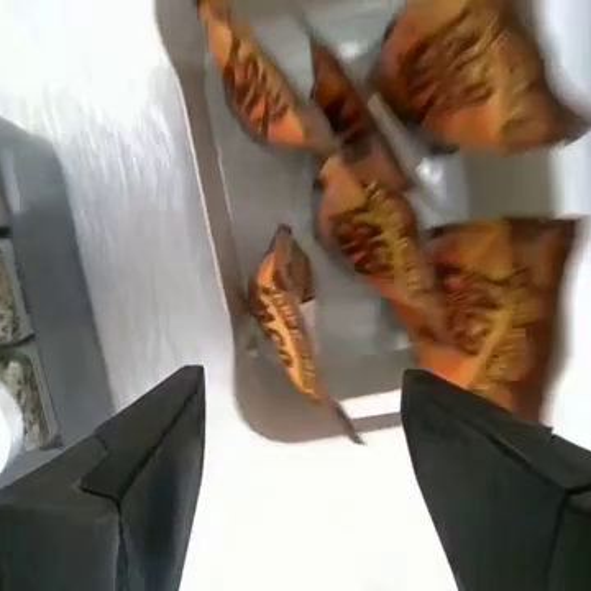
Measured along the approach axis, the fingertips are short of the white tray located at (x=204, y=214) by 184 mm.
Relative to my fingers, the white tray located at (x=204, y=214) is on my left.
